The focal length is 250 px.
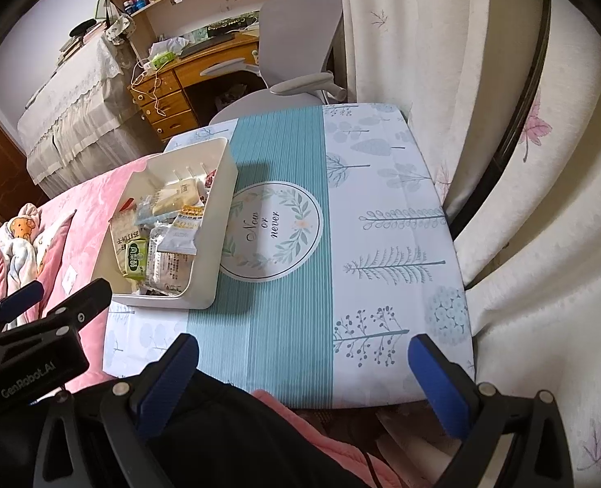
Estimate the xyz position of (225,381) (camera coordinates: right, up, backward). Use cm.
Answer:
(-10.9, -19.7, -31.2)

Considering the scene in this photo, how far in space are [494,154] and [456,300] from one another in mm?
229

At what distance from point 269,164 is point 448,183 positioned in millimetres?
344

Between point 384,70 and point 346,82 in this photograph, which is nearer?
point 384,70

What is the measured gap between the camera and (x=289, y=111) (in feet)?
1.958

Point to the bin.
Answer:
(172, 223)

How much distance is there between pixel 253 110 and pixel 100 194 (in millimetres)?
758

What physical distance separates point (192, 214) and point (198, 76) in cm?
119.9

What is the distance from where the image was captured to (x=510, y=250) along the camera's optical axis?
0.731 feet

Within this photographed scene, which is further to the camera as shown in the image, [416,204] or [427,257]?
[416,204]

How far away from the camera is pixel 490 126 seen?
223mm

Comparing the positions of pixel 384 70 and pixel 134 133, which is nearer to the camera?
pixel 384 70

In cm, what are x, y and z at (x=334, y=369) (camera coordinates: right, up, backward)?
(4.5, -16.7, -30.3)

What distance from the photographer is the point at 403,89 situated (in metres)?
0.491

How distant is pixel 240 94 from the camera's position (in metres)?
1.530

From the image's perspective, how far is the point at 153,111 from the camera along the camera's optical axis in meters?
1.210

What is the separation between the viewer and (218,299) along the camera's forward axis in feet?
1.233

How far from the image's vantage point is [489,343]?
25.1 centimetres
